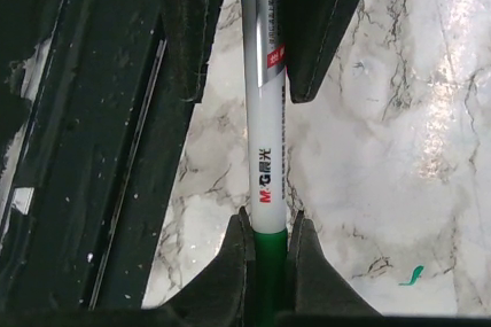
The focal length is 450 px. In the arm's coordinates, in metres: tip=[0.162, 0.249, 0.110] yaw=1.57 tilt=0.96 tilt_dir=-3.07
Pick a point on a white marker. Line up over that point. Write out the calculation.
White marker: at (266, 123)
Going straight down, the gripper lands at: (304, 222)
Error right in the picture ≈ 0.001 m
Error up in the picture ≈ 0.029 m
Picture right, in the arm's axes = (cos(yaw), sin(yaw)) = (cos(1.57), sin(1.57)) = (0.001, 1.000)
Picture up, in the arm's axes = (-sin(yaw), cos(yaw)) = (-1.000, 0.001)
Move = error right * picture right + error up * picture up = 0.001 * (0.001, 1.000) + 0.029 * (-1.000, 0.001) = (-0.029, 0.001) m
New position = tip + move = (0.162, 0.249) + (-0.029, 0.001) = (0.133, 0.250) m
Length of the move = sqrt((-0.029)^2 + 0.001^2) = 0.029 m
Lined up already (within 0.02 m)? 0.029 >= 0.02, so no
